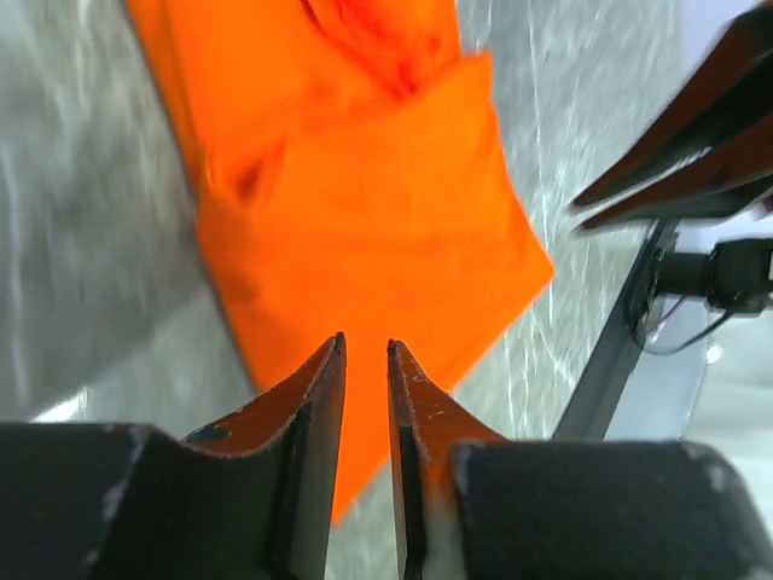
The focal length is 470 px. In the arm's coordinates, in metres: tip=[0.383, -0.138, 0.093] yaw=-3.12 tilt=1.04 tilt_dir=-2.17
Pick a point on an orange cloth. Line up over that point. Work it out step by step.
Orange cloth: pixel (360, 214)
Where the gripper would land: (249, 320)
Gap right in the picture: about 0.055 m
Gap up in the picture: about 0.048 m
Picture right, in the arm's axes = (cos(yaw), sin(yaw)) = (cos(-3.12), sin(-3.12)) = (-1.000, -0.022)
Picture up, in the arm's axes = (-sin(yaw), cos(yaw)) = (0.022, -1.000)
Move = gap right * picture right + gap up * picture up = 0.055 * (-1.000, -0.022) + 0.048 * (0.022, -1.000) = (-0.054, -0.049) m
Goal = tip + move = (0.383, -0.138) + (-0.054, -0.049) = (0.329, -0.187) m
Distance to move = sqrt((-0.054)^2 + (-0.049)^2) = 0.073 m
Lined up before moving (within 0.02 m)? 0.073 >= 0.02, so no
